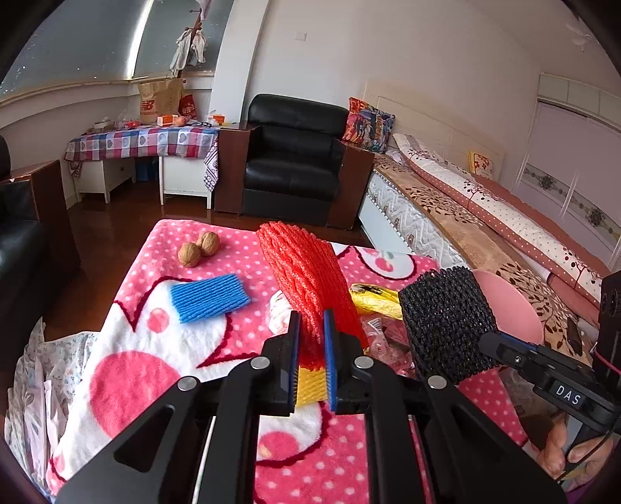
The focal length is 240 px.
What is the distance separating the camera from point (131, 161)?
4.752ft

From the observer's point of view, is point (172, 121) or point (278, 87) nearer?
point (172, 121)

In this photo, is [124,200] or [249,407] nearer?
[249,407]

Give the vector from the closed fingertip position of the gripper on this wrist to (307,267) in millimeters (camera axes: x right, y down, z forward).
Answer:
(-2, -28, 1)

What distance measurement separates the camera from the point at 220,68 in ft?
4.37

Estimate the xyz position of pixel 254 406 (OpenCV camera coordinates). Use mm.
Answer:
(-17, 46, 61)

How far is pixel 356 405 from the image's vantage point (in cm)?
6.5

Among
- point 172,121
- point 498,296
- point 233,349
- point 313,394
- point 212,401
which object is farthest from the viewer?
point 172,121

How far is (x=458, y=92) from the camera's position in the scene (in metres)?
1.55

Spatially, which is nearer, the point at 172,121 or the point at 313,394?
the point at 313,394

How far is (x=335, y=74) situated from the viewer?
59.77 inches

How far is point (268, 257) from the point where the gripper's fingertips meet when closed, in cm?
4.3

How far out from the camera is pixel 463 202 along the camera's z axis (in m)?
0.91

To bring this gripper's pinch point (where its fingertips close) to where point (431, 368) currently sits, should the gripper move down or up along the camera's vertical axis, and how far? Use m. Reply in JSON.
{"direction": "down", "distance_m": 0.049}

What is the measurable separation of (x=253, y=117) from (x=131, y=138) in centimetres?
89.9

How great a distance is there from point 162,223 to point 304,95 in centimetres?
178.1

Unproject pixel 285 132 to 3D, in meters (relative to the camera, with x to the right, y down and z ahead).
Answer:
(-0.188, -0.900, 1.576)

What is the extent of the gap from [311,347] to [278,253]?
0.183 ft

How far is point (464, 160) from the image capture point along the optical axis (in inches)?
73.73

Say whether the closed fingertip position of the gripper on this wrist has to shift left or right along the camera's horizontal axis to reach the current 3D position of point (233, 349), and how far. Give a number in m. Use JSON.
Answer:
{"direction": "left", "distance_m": 0.080}

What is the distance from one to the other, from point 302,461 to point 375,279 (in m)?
0.29

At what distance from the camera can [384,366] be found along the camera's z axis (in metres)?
0.07

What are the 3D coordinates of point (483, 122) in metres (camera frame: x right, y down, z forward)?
(1.763, -1.368, 1.696)

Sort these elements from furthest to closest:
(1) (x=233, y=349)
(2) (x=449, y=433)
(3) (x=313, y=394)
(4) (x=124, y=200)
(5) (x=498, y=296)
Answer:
(4) (x=124, y=200)
(5) (x=498, y=296)
(1) (x=233, y=349)
(3) (x=313, y=394)
(2) (x=449, y=433)

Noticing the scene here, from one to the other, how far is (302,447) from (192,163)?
1490mm

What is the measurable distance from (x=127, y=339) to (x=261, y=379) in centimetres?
21.4

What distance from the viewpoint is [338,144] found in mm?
1443
